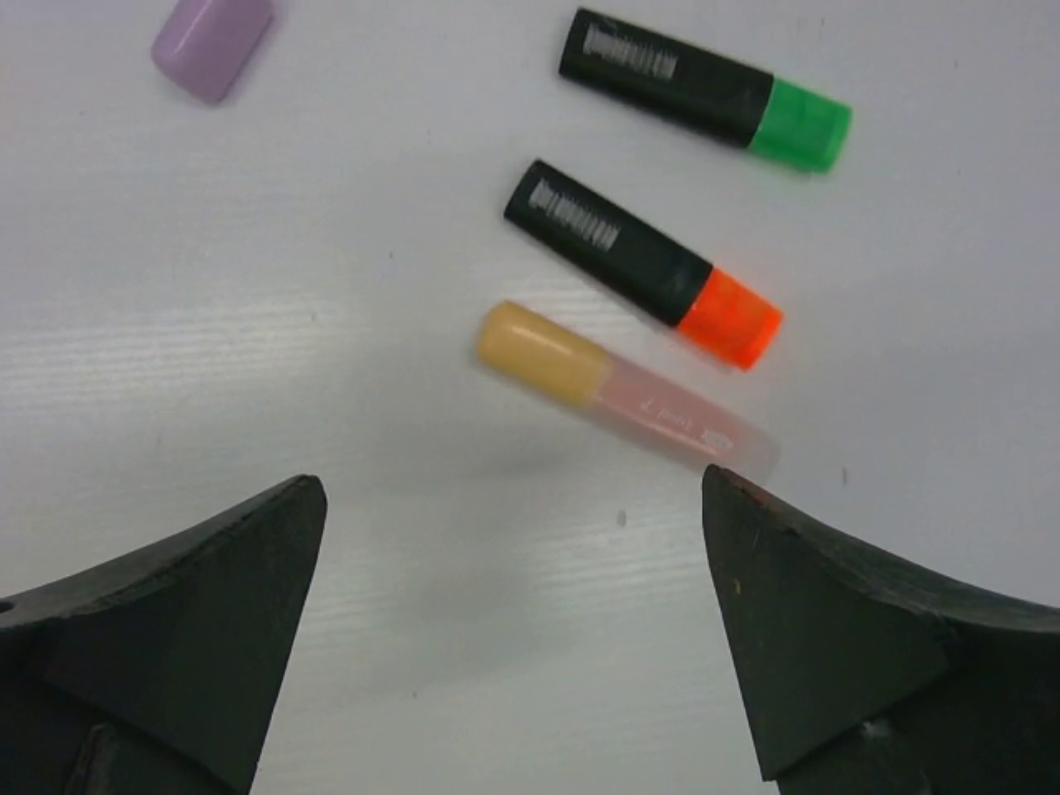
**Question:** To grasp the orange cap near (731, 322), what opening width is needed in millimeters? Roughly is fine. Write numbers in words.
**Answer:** thirty-one millimetres

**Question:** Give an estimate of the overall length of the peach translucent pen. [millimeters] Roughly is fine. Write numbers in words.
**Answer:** one hundred twenty-one millimetres

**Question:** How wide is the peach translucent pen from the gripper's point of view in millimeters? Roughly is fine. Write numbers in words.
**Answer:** twenty-two millimetres

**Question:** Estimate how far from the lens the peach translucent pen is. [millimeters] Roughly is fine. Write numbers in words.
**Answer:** two hundred twenty-one millimetres

